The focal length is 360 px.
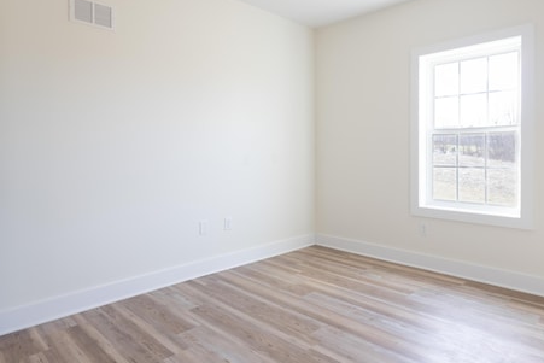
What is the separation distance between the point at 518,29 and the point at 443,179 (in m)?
1.56

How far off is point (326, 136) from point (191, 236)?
213 centimetres

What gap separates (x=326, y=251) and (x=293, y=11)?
116 inches

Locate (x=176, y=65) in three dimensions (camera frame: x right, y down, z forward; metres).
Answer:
(-0.89, -1.11, 3.46)

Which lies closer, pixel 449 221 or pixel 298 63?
pixel 449 221

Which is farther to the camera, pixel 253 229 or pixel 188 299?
pixel 253 229

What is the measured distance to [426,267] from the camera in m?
3.69

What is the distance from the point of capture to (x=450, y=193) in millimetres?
3600

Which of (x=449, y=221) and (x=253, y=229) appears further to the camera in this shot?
(x=253, y=229)

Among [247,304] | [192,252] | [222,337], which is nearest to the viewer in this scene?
[222,337]

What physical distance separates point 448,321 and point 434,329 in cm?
19

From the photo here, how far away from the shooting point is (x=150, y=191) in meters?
3.39

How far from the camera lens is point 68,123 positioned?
115 inches

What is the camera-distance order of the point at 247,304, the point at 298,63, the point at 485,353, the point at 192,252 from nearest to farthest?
the point at 485,353, the point at 247,304, the point at 192,252, the point at 298,63

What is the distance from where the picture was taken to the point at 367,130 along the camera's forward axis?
4.18m

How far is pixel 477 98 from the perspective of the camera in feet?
11.0

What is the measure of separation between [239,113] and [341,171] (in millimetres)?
1491

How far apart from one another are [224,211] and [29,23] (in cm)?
228

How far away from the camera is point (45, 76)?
9.17 ft

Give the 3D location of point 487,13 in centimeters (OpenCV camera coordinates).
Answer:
(201, -156, 306)

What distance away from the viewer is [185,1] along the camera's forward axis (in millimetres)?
3456

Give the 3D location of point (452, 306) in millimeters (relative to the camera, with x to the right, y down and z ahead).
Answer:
(1435, 989, 2777)

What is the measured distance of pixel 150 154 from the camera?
336 cm
